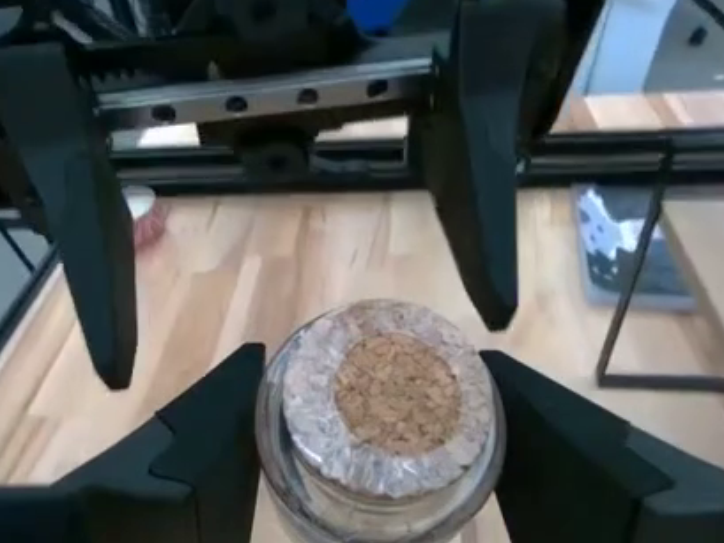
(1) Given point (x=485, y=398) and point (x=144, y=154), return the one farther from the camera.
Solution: Point (x=144, y=154) is further away.
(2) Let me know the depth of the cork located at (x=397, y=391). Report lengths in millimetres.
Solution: Depth: 82 mm.
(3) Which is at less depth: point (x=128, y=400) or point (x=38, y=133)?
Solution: That would be point (x=38, y=133).
